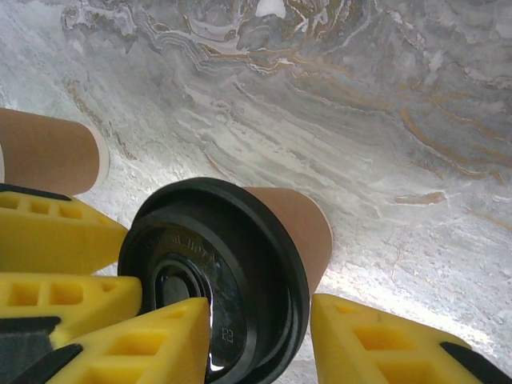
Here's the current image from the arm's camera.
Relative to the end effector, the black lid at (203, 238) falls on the left.
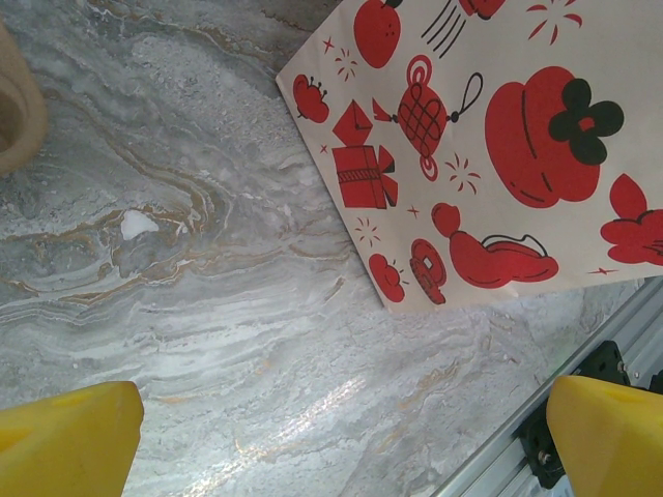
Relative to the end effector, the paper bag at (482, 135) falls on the right.
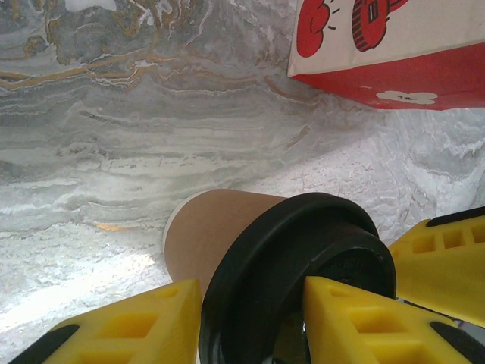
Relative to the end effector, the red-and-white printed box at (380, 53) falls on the right.
